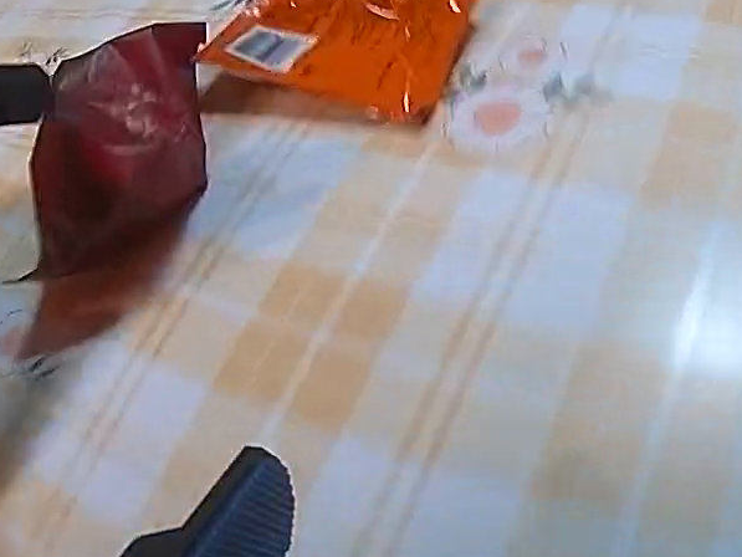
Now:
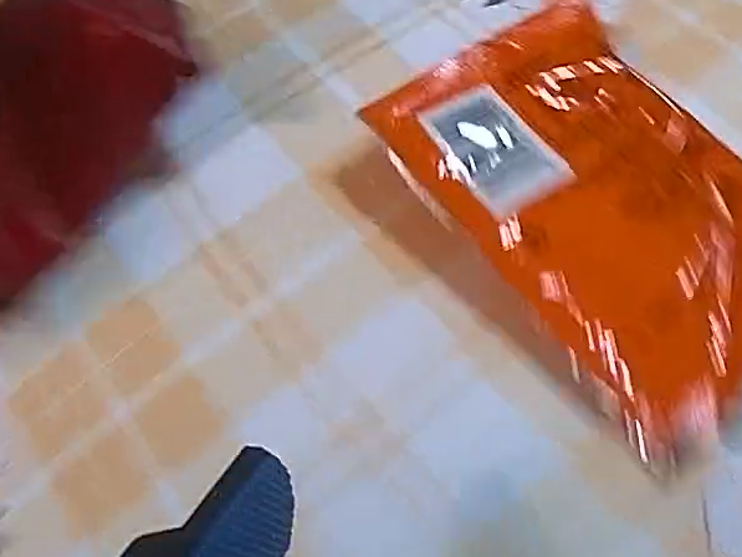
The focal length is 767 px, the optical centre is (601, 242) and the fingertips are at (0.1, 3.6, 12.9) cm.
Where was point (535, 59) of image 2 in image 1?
[277, 3]
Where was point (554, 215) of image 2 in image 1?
[314, 57]
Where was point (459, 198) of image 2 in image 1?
[263, 72]
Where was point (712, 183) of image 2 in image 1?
[394, 8]
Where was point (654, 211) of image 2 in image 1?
[368, 34]
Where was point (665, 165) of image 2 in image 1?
[365, 11]
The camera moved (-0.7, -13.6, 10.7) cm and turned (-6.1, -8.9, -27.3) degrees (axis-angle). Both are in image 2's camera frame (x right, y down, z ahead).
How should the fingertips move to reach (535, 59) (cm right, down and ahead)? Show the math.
In image 1: (277, 3)
Lens distortion: too large to triangulate
Depth ≈ 20.8 cm
Right of the camera = (x − centre x) × depth / focal length = (535 − 601) × 20.8 / 767 = -1.8 cm
Down from the camera = (y − centre y) × depth / focal length = (59 − 242) × 20.8 / 767 = -5.0 cm
From the fingertips = (right, down, depth) − fingertips = (-1.8, -5.0, 20.8) − (0.1, 3.6, 12.9) = (-1.9, -8.6, 7.9) cm
Would closing now pinch that exact spot? no
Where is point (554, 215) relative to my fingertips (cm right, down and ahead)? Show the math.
In image 1: (314, 57)
Lens distortion: too large to triangulate
Depth ≈ 18.8 cm
Right of the camera = (x − centre x) × depth / focal length = (554 − 601) × 18.8 / 767 = -1.2 cm
Down from the camera = (y − centre y) × depth / focal length = (215 − 242) × 18.8 / 767 = -0.7 cm
From the fingertips = (right, down, depth) − fingertips = (-1.2, -0.7, 18.8) − (0.1, 3.6, 12.9) = (-1.3, -4.3, 5.9) cm
Would closing now pinch that exact spot? no
